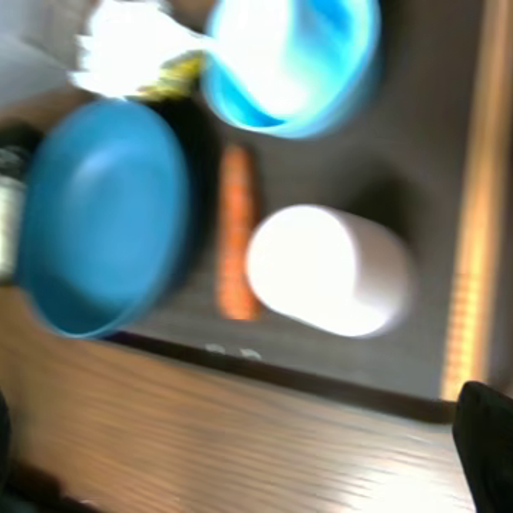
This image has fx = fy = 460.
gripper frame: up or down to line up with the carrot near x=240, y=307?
down
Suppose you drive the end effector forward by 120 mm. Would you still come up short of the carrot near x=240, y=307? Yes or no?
yes
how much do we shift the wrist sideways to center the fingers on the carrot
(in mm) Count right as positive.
12
